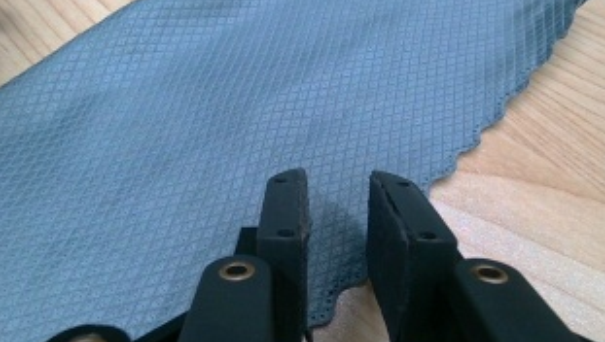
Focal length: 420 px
Say the depth of the spot at pixel x=10, y=224.
(a) 5.5 cm
(b) 48.3 cm
(c) 23.4 cm
(d) 11.4 cm
(d)
Between the spot at pixel x=467, y=113 and the spot at pixel x=320, y=113, how far is it?
(a) 1.9 cm
(b) 3.0 cm
(c) 4.7 cm
(c)
how far apart the spot at pixel x=417, y=47 and the spot at pixel x=288, y=222
(a) 2.3 cm
(b) 21.1 cm
(c) 10.1 cm
(d) 4.8 cm
(c)
What's the depth to the spot at pixel x=320, y=113?
(a) 54.9 cm
(b) 110.4 cm
(c) 13.6 cm
(d) 27.3 cm
(c)
Based on this photo, what's the distance between the spot at pixel x=267, y=68 and the spot at pixel x=325, y=205?
(a) 12.0 cm
(b) 6.1 cm
(b)
